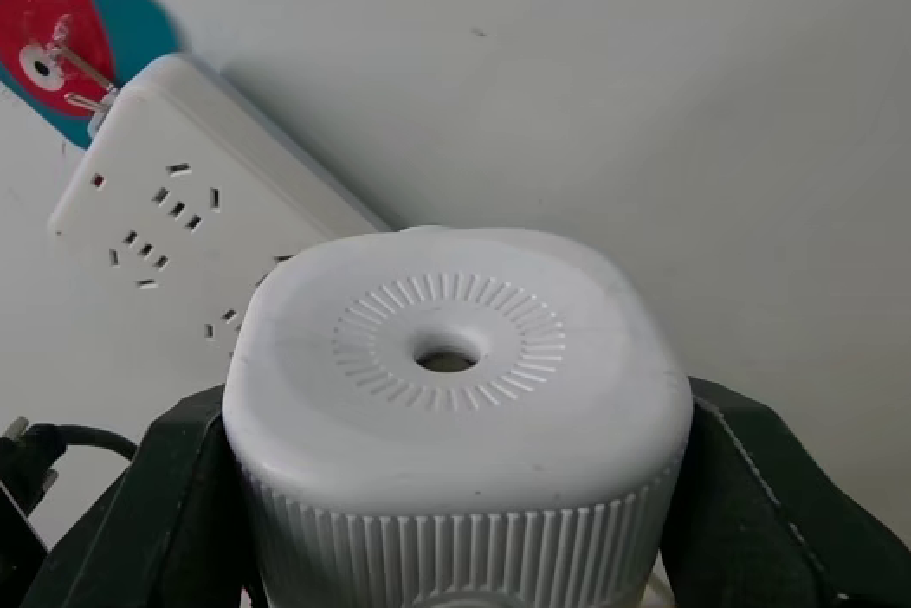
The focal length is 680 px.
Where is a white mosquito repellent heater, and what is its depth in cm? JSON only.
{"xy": [458, 406], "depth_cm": 7.7}
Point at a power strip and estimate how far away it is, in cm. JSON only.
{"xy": [191, 194], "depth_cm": 20.3}
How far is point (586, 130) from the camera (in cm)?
19.8
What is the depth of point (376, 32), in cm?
19.3
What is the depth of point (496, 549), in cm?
7.0
